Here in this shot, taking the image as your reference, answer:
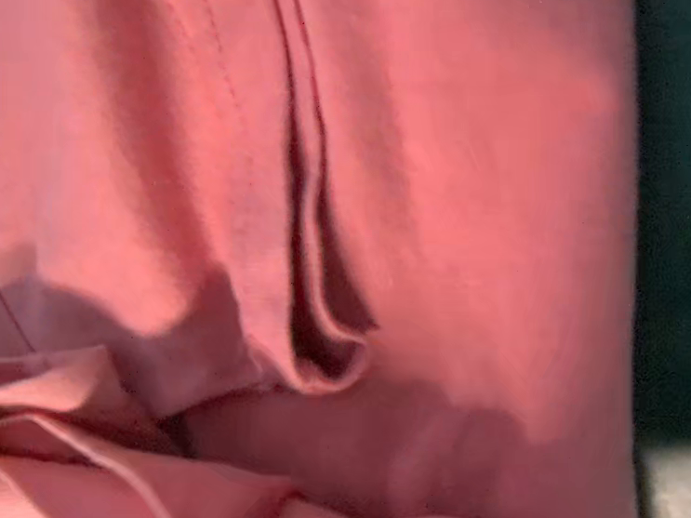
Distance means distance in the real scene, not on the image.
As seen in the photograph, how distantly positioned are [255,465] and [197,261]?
40mm

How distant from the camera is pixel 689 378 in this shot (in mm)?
90

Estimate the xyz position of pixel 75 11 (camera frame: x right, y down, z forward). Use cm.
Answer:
(-4.0, -3.5, 11.3)

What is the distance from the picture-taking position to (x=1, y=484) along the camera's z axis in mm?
147

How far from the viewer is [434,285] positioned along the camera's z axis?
10.1 cm

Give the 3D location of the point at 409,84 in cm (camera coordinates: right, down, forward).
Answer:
(1.0, -2.3, 9.4)

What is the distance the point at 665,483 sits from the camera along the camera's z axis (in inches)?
3.78

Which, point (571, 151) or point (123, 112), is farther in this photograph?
point (123, 112)

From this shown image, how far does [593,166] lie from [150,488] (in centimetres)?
9.1

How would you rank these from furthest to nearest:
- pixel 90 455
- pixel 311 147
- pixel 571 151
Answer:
pixel 90 455 > pixel 311 147 > pixel 571 151

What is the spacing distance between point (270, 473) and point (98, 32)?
0.256ft

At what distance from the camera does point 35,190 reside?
0.146 metres

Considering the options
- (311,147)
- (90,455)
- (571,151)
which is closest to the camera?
(571,151)

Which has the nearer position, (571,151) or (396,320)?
(571,151)

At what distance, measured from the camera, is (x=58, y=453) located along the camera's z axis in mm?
142

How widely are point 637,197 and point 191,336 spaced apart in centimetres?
8.6

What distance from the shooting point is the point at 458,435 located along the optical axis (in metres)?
0.104

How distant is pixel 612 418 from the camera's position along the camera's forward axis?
9.0 centimetres

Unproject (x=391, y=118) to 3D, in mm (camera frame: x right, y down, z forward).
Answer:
(8, -19, 97)

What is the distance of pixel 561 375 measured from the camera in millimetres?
91

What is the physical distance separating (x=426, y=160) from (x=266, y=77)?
30 mm

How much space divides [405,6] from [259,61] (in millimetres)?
28

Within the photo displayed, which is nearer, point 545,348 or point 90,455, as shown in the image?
point 545,348
